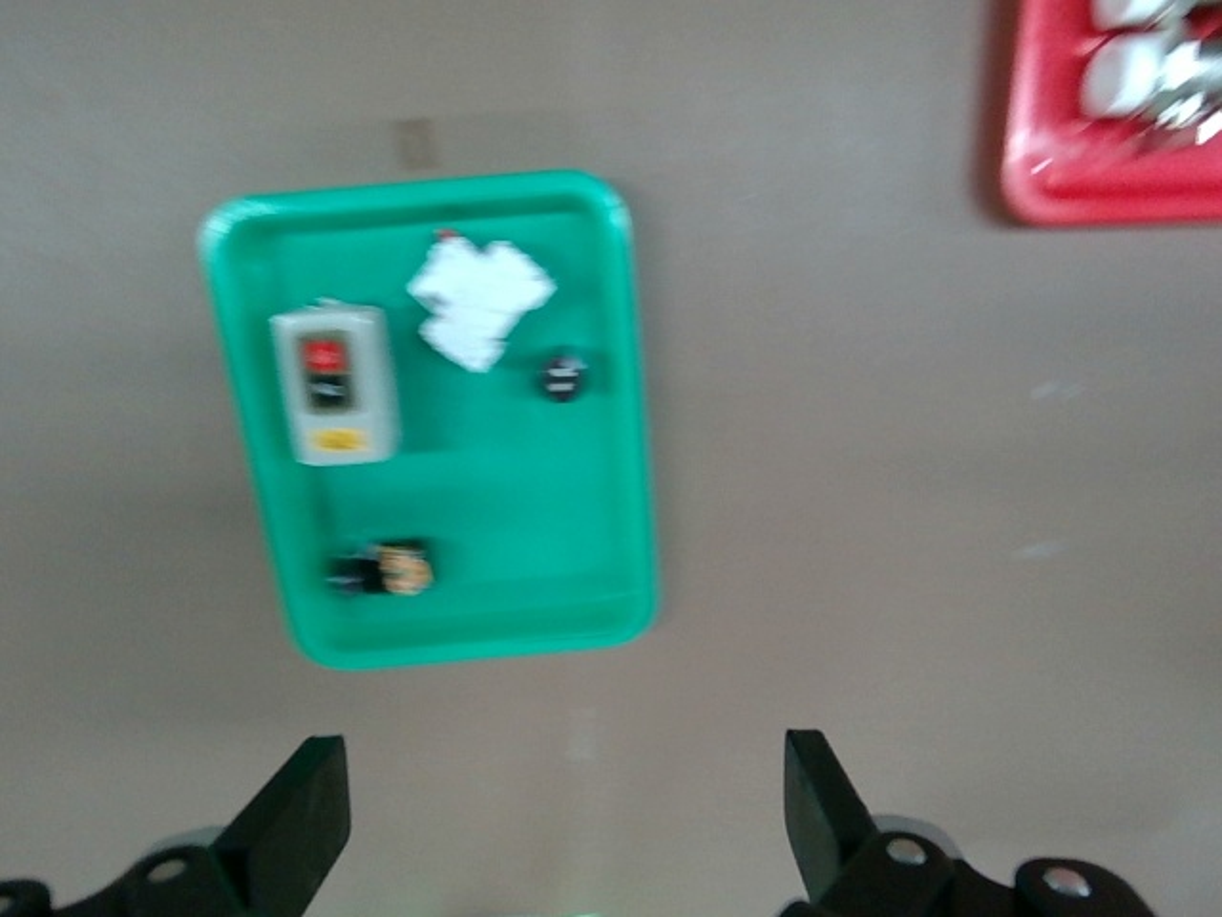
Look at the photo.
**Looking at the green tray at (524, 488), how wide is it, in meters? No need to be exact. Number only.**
0.26

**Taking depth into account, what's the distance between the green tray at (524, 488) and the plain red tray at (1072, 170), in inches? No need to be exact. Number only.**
17

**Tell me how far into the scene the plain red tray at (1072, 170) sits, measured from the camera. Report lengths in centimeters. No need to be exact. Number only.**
49

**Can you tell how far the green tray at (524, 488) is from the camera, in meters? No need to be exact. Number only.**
0.54

